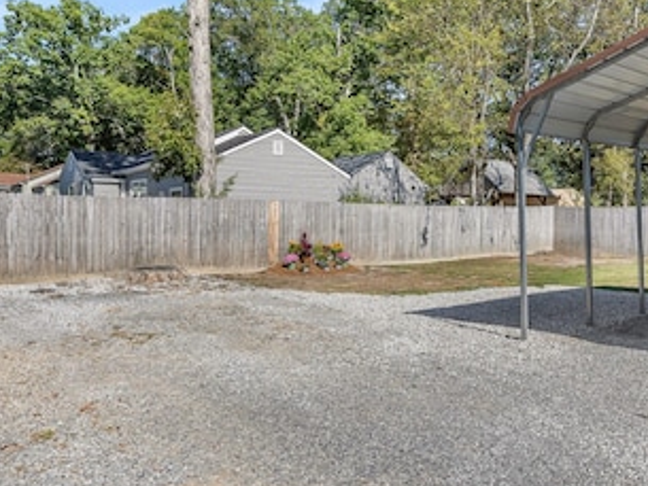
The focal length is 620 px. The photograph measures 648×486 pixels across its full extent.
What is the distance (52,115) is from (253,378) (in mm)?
33462

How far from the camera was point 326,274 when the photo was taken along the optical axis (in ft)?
47.6

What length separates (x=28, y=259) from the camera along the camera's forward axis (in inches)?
485

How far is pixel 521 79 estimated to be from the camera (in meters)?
23.4

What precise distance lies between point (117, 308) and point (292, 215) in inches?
266

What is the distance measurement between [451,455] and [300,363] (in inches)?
102

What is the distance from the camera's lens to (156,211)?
1387 cm

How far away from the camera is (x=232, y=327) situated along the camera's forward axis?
25.7 feet

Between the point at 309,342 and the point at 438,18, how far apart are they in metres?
17.8

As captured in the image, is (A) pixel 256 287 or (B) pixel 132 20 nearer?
(A) pixel 256 287

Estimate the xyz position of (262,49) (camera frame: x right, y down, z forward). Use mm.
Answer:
(-3450, -11432, 36452)

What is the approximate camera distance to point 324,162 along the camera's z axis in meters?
25.4

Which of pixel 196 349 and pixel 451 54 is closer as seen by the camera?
pixel 196 349

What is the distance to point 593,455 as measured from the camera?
347cm

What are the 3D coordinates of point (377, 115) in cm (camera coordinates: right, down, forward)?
(312, -718, 3416)

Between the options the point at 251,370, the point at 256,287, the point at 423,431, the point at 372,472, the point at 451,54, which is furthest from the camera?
the point at 451,54

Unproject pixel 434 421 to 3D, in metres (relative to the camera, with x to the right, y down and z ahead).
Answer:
(0.77, 1.21, 4.19)

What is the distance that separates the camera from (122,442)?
156 inches

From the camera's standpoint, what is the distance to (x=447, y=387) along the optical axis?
16.5ft

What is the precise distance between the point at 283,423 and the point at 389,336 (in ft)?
10.2

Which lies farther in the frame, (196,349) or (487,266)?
(487,266)

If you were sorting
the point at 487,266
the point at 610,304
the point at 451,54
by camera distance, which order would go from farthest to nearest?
the point at 451,54 → the point at 487,266 → the point at 610,304

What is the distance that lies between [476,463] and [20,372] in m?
4.20
